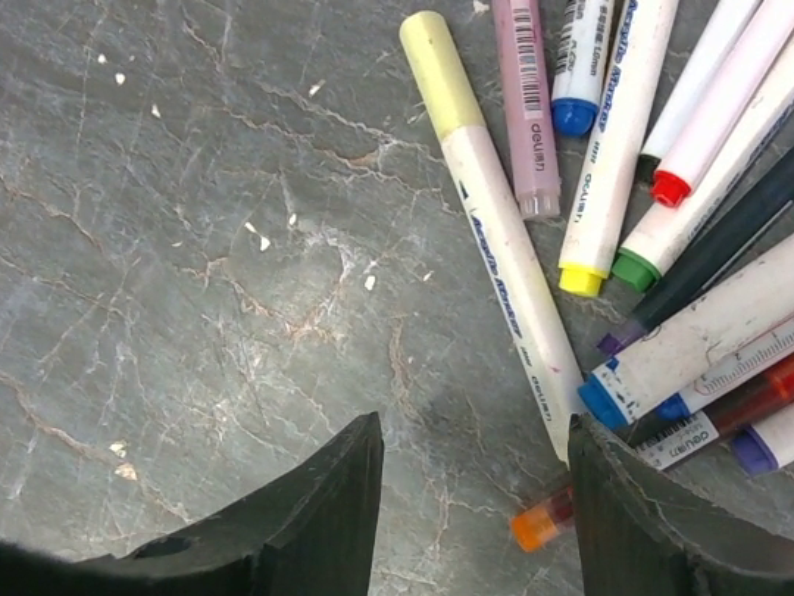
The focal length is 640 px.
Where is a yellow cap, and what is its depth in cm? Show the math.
Pixel: (452, 106)
Endpoints: (417, 82), (461, 65)
Size in pixels = √((461 - 417)² + (82 - 65)²) = 47 px
Physical size ≈ 1.2 cm
Depth = focal length · physical size / size in pixels = 640 · 1.2 / 47 = 16.3 cm
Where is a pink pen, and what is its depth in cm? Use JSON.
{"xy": [522, 55], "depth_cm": 15.0}
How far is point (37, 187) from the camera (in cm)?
17.9
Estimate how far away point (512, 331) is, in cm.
16.4
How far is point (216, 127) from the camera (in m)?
0.172
